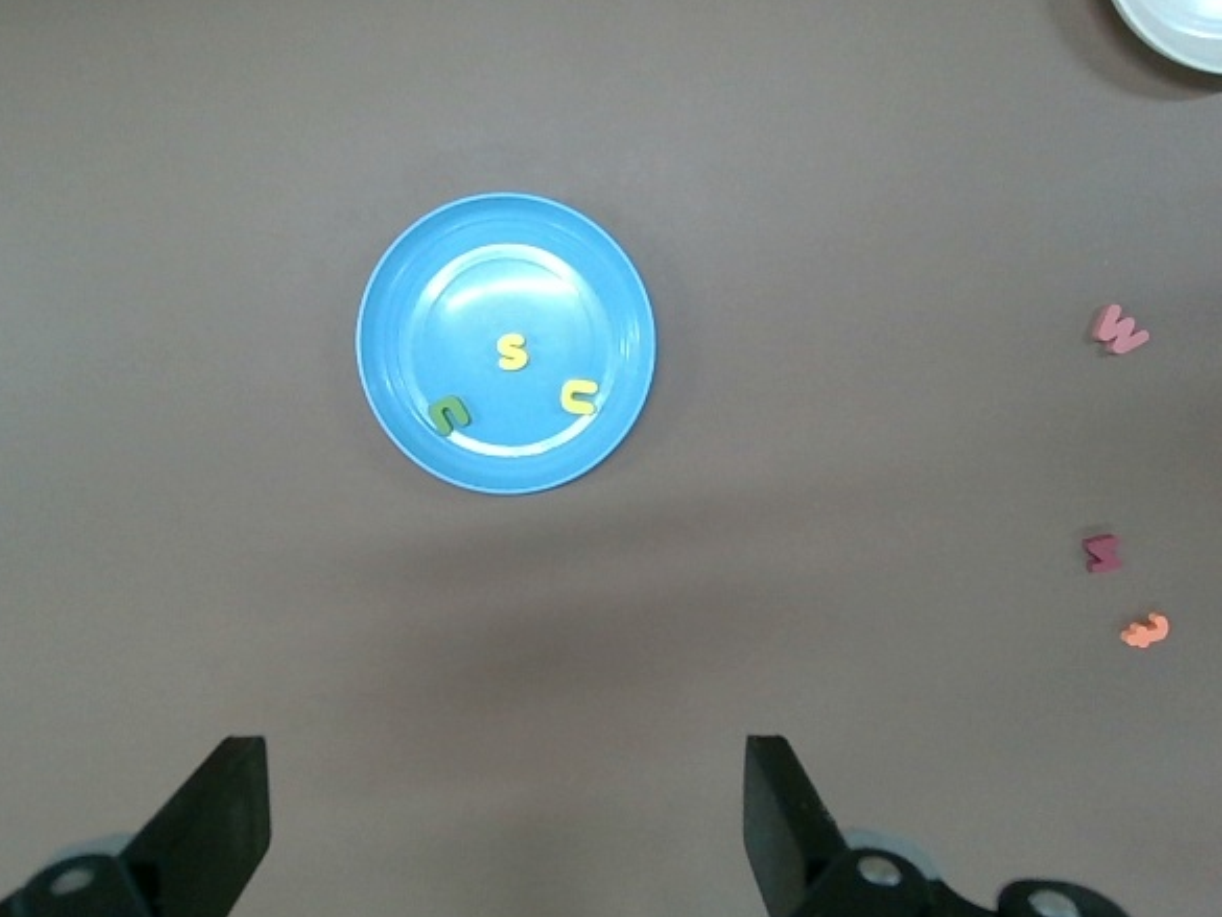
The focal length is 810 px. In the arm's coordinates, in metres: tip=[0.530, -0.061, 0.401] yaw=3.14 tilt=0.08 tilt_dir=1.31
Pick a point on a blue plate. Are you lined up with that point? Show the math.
Blue plate: pixel (504, 314)
Where the gripper would land: (556, 445)
Offset right in the image ≈ -0.033 m
Offset up in the image ≈ 0.089 m
Image right, in the arm's axes = (cos(yaw), sin(yaw)) = (cos(3.14), sin(3.14)) = (-1.000, 0.002)
Image up, in the arm's axes = (-sin(yaw), cos(yaw)) = (-0.002, -1.000)
Move = offset right × image right + offset up × image up = -0.033 × (-1.000, 0.002) + 0.089 × (-0.002, -1.000) = (0.033, -0.089) m
Goal = tip + move = (0.530, -0.061) + (0.033, -0.089) = (0.563, -0.150) m
Distance to move = √(0.033² + (-0.089)²) = 0.095 m
Lined up (within 0.02 m)? 0.095 ≥ 0.02, so no
